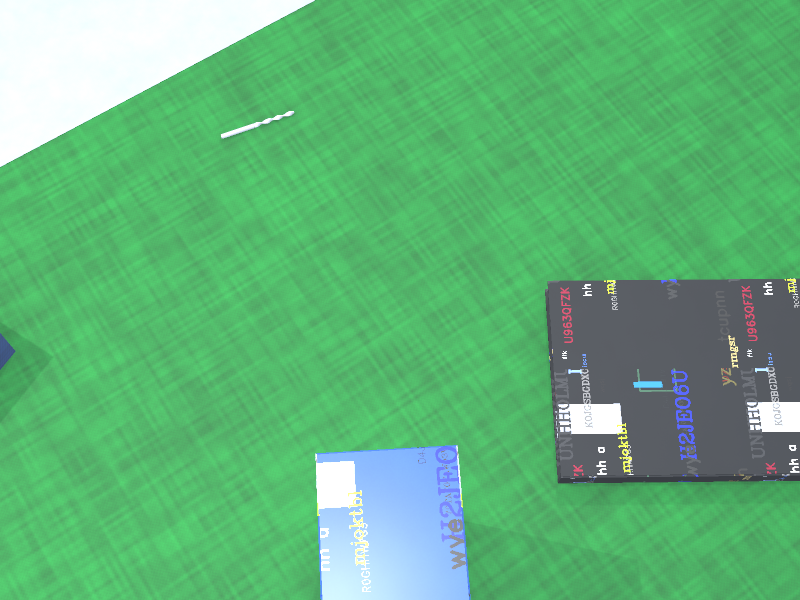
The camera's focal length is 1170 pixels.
Need depth of the point at (620, 500) from the camera. Answer in centimetres. Format: JSON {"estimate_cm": 71.3}
For the point at (559, 432) and the point at (664, 71), whose distance to the camera is larger? Format: JSON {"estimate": "point at (664, 71)"}
Along the viewing direction, how far away is the point at (750, 375)? Answer in centimetres. Format: JSON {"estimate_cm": 73.0}
Which of the point at (799, 474) or the point at (257, 116) is the shorter distance from the camera? Format: JSON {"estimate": "point at (799, 474)"}
distance the point at (559, 432) and the point at (257, 116)
Answer in centimetres. Format: JSON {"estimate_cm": 30.5}
What depth would a depth sensor at the camera report for the point at (493, 386)? Answer in centimetres. Format: JSON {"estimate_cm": 74.1}
What is the true 3D distance from the point at (493, 386) to the point at (664, 71)? Answer in centimetres. Format: JSON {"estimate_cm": 27.0}
